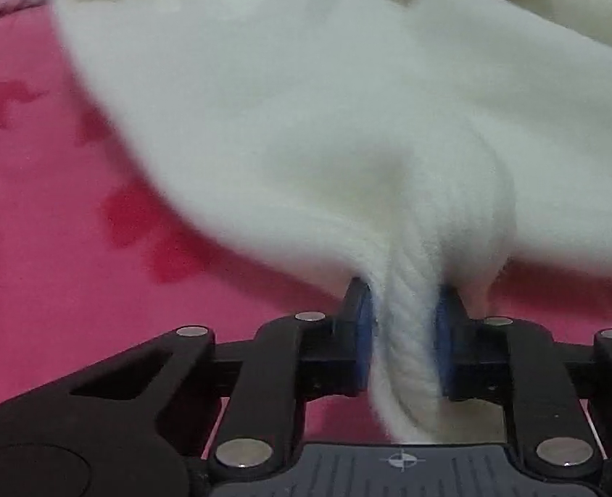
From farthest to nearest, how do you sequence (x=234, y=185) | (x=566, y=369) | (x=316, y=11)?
(x=316, y=11), (x=234, y=185), (x=566, y=369)

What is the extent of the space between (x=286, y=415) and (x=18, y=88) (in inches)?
15.31

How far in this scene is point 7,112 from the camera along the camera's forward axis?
0.35 m

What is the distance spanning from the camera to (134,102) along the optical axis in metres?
0.23

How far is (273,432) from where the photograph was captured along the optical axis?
72 mm

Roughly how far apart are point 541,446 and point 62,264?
222 millimetres

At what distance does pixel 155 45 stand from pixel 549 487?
265 mm

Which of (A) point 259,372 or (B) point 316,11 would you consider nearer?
(A) point 259,372

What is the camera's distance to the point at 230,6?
0.33m

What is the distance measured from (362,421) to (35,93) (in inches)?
13.08

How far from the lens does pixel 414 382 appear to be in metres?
0.12

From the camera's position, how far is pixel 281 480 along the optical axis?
0.209 feet

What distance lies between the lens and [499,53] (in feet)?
0.75

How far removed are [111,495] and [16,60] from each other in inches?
17.54

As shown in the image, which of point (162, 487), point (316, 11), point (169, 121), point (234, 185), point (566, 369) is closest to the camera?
point (162, 487)

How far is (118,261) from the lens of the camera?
0.23 m

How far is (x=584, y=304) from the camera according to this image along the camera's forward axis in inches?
6.57

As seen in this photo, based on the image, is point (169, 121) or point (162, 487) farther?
point (169, 121)

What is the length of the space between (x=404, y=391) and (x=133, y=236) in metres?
0.15

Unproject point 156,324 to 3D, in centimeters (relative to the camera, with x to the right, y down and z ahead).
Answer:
(-5.7, 2.9, 20.1)

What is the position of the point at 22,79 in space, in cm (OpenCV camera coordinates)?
(-22.9, -12.1, 37.3)

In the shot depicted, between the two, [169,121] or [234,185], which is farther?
[169,121]

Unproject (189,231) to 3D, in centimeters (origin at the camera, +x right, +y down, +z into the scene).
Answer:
(-5.0, -0.6, 23.1)
